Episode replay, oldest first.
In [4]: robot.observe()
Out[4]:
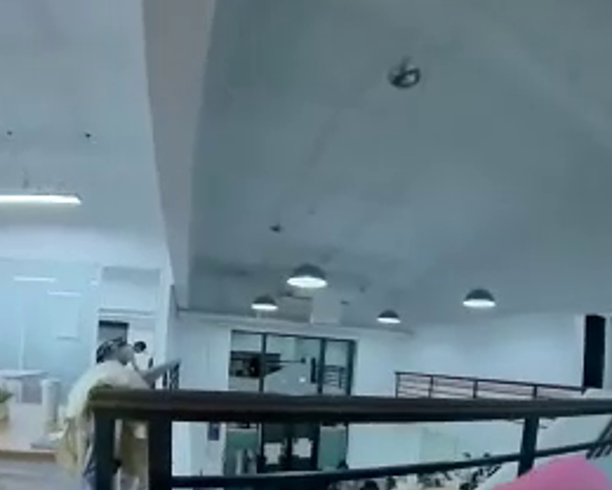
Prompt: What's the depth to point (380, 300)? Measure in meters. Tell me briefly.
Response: Depth: 7.02 m.

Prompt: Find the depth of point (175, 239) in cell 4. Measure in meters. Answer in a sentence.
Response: I'd say 3.08 m.

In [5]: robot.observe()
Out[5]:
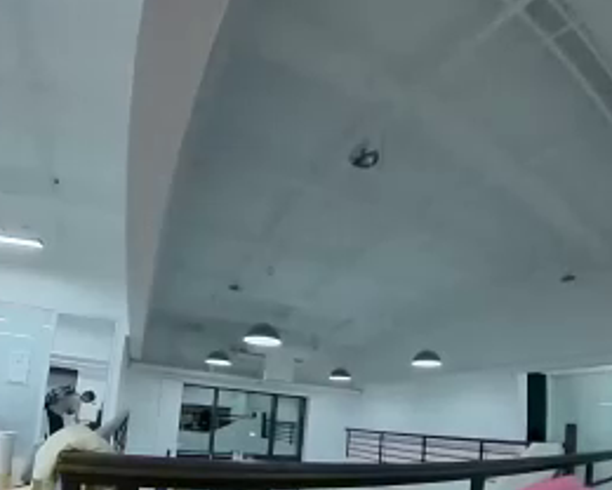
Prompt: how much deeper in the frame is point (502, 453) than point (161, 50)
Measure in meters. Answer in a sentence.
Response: It's 3.44 m deeper.

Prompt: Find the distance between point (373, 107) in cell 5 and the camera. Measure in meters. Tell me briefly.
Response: Maybe 2.75 m.

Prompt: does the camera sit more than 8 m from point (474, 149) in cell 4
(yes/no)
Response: No.

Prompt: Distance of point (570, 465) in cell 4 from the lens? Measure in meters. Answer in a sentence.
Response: It's roughly 0.15 m from the lens.

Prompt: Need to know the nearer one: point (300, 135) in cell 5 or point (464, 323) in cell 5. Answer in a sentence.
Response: Point (300, 135) in cell 5 is the nearer one.

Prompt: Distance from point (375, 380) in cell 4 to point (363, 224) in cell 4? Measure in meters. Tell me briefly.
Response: About 3.26 m.

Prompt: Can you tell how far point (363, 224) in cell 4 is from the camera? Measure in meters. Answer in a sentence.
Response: Its depth is about 5.14 m.

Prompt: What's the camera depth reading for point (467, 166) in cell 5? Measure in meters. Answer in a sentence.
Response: The depth is 3.09 m.

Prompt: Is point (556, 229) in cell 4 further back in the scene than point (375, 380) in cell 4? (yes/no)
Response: No.

